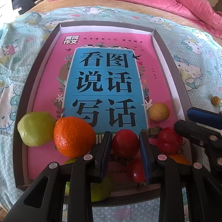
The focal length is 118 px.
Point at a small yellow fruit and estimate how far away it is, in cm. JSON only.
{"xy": [159, 111], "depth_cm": 14.6}
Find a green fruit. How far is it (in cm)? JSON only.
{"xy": [34, 128], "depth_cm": 8.8}
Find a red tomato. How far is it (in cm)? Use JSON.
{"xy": [125, 143], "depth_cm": 10.8}
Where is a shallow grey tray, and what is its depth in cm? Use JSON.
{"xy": [169, 54], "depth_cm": 19.5}
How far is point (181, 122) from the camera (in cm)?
11.7
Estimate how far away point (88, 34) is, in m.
0.213
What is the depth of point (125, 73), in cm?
18.4
